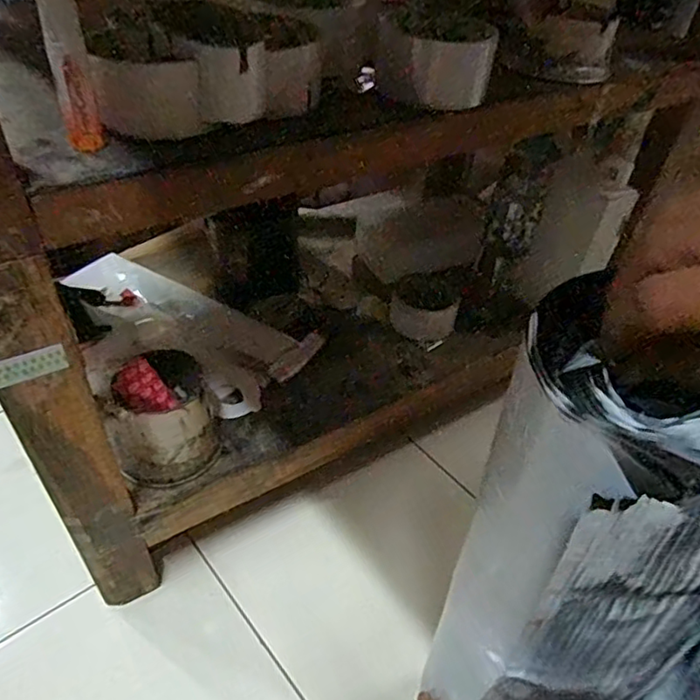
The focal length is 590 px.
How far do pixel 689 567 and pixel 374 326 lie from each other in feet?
1.79

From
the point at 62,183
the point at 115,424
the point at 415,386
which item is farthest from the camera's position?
the point at 415,386

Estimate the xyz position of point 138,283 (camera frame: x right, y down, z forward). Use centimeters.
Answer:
(-27.1, -8.5, 76.7)

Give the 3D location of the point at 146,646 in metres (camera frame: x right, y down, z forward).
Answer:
(-0.200, 0.292, 0.580)

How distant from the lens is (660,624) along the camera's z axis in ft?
0.74

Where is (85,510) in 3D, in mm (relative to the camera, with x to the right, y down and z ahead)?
(-218, 133, 492)

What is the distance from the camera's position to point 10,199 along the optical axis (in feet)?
1.06

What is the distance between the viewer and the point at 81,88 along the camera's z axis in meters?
0.34

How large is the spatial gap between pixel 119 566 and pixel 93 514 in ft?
0.32

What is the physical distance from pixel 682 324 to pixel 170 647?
1.865ft

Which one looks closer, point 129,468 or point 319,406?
point 129,468

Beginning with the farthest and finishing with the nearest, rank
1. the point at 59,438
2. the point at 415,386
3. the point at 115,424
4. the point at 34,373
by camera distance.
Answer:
the point at 415,386
the point at 115,424
the point at 59,438
the point at 34,373

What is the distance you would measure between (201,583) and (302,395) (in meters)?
0.23

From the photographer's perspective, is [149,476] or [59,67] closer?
[59,67]

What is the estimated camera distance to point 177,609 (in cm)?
60.7

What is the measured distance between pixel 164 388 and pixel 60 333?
156 mm

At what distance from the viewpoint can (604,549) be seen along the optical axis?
0.21 meters

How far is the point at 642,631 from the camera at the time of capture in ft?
0.76

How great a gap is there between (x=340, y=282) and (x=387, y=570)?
0.36 metres

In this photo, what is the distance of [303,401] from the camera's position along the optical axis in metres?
0.65

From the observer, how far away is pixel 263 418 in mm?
627

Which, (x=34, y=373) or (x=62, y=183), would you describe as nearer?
(x=62, y=183)

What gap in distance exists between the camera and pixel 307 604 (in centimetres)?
63.1
